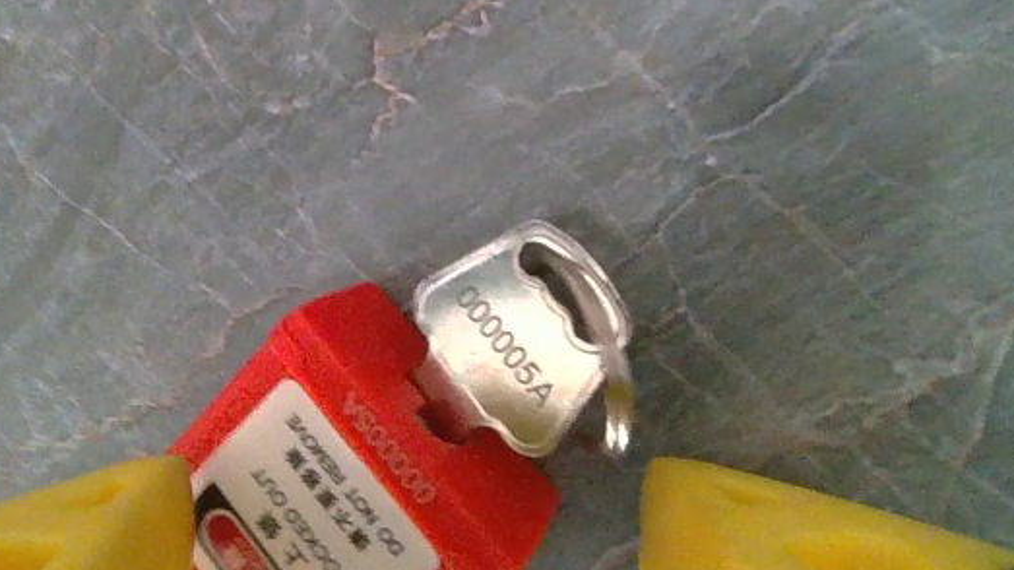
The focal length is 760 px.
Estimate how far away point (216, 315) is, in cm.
11.7
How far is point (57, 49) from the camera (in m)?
0.126
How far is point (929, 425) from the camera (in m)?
0.080
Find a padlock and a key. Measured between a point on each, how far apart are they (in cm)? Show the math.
Padlock: at (427, 495), depth ≈ 8.2 cm
Key: at (518, 340), depth ≈ 8.7 cm
Gap in the image plane ≈ 1.9 cm
Depth gap = 8.7 − 8.2 = 0.5 cm
Distance = √(gap in the image plane² + depth gap²) = √(1.9² + 0.5²) = 2.0 cm
